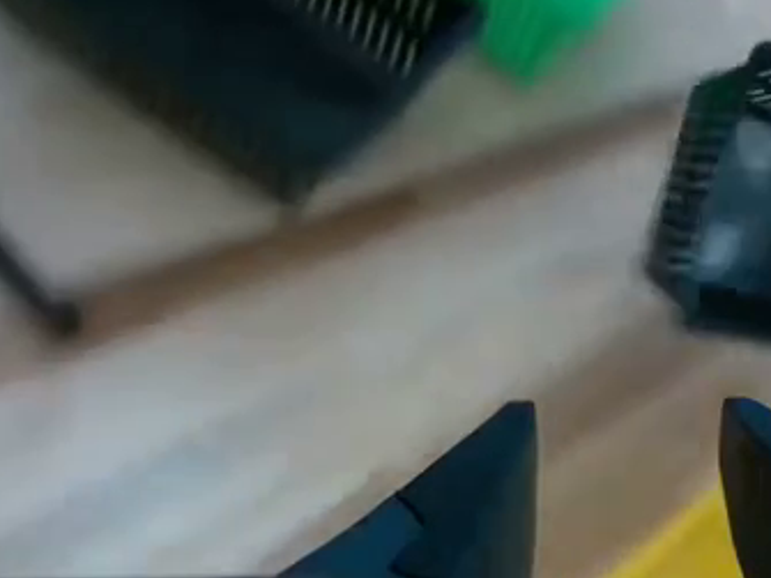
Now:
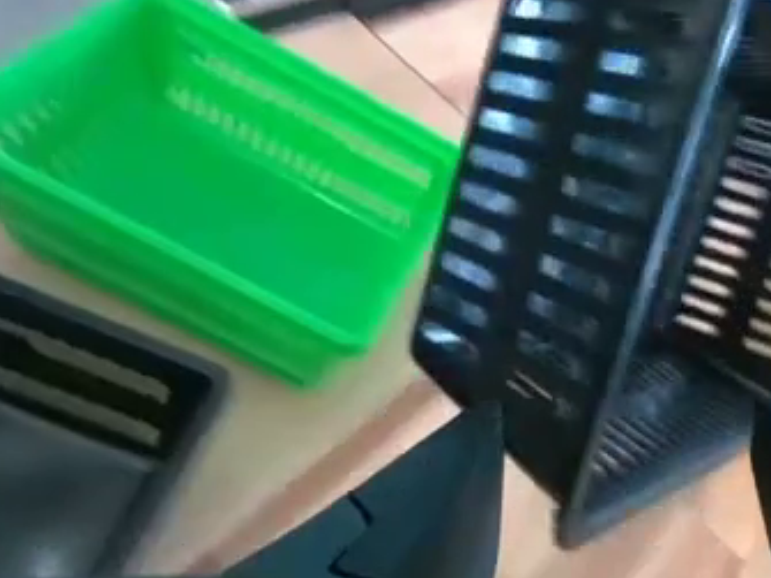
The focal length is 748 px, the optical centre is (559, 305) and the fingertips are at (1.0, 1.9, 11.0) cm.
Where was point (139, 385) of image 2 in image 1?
[417, 1]
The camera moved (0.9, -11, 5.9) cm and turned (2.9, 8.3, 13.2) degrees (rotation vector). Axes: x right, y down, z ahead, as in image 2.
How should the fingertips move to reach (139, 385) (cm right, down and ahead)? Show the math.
Same point in image 1: (417, 1)
Lens distortion: small
Corrected for the turn = (417, 1) rotated by (-2.9, -8.3, -13.2) degrees = (241, 85)
Shift in y = 85 - 385 = -300 px
Pixels from centre = 85 - 305 = -220 px
Depth = (focal length × move down - pixels from centre × move ahead) / shift = (748 × (-11) - (-220) × 5.9) / (-300) = (-8228 - (-1298)) / (-300) = -6930 / (-300) = 23.1 cm
Right of the camera = (x - centre x) × depth / focal length = (139 - 559) × 23.1 / 748 = -13.0 cm
Down from the camera = (y - centre y) × depth / focal length = (385 - 305) × 23.1 / 748 = 2.5 cm
Offset = (right, down, depth) - fingertips = (-13.0, 2.5, 23.1) - (1.0, 1.9, 11.0) = (-14.0, 0.6, 12.1) cm
Between the fingers? no
